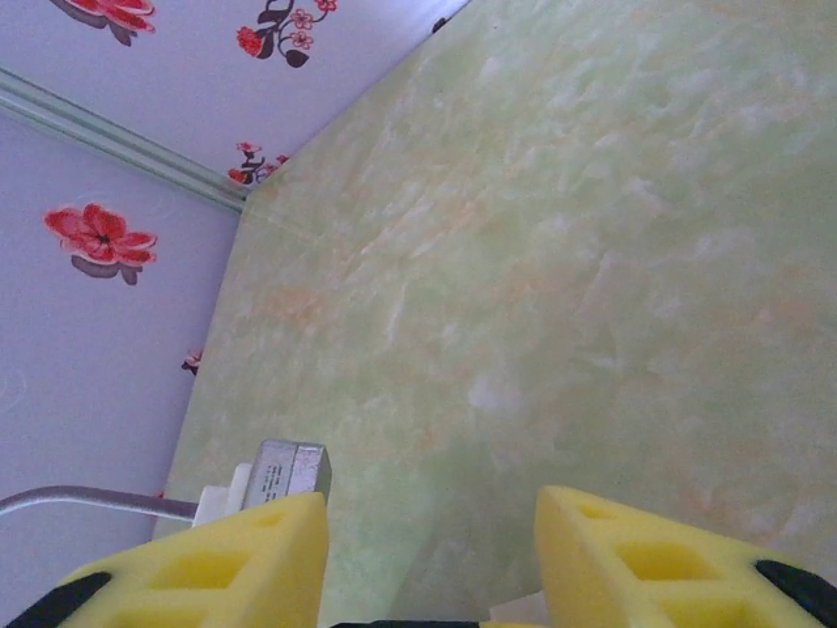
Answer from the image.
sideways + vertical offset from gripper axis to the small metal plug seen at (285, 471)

left 4.9 cm and down 5.2 cm

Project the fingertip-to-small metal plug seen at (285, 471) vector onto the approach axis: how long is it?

6.9 cm

